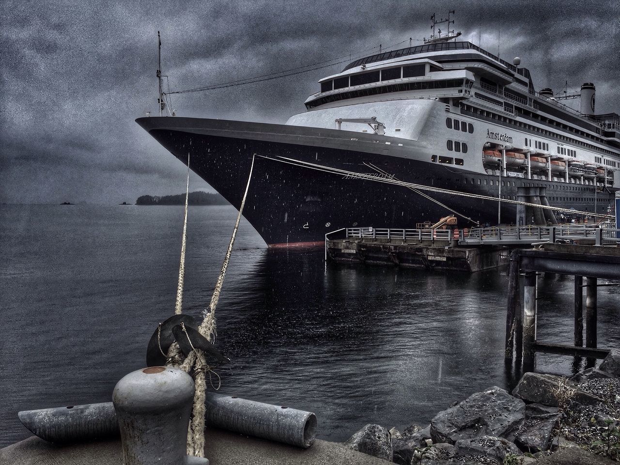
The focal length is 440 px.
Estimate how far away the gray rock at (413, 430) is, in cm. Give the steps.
Endpoints: (403, 435), (420, 425)
Real size: about 36.6 cm
Size in pixels = sqrt((420 - 403)^2 + (435 - 425)^2) = 20 px
Distance from the camera = focal length * real size / size in pixels = 440 * 36.6 / 20 = 805.2 cm
